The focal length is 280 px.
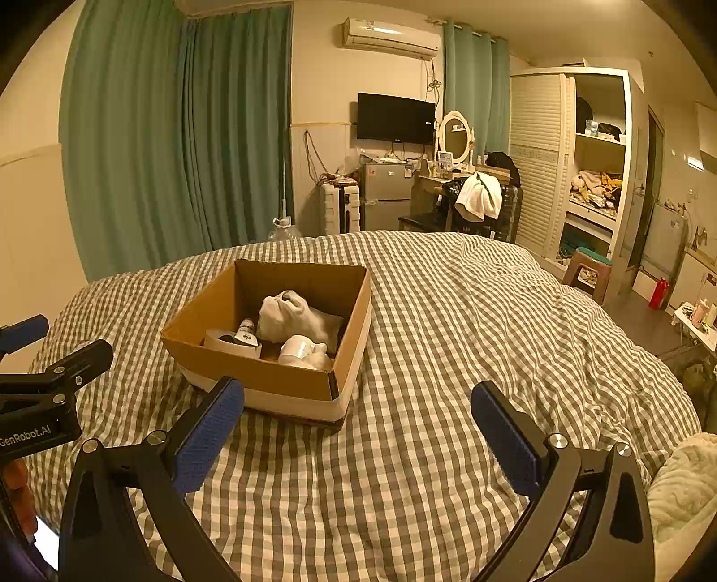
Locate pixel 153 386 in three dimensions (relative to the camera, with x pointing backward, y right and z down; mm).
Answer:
(-328, -320, 133)

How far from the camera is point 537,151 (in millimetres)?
2025

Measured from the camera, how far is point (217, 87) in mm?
1575

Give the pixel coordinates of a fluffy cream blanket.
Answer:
(680, 487)

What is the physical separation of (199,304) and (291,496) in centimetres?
26.5

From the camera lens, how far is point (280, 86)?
1.753 metres

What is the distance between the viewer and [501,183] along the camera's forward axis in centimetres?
218.0

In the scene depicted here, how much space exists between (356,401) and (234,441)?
15.5 cm

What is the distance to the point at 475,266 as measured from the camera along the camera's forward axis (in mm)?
673

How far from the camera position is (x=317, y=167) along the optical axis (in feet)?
7.134

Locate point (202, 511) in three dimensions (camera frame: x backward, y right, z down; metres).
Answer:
(-0.178, -0.154, 0.208)

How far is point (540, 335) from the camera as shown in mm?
438

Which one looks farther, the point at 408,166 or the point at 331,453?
the point at 408,166

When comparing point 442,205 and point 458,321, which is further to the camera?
point 442,205

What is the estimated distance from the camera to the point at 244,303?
0.433m

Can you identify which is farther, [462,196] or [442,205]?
[442,205]

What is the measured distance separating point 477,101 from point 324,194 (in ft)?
6.363

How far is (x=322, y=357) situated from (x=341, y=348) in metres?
0.065
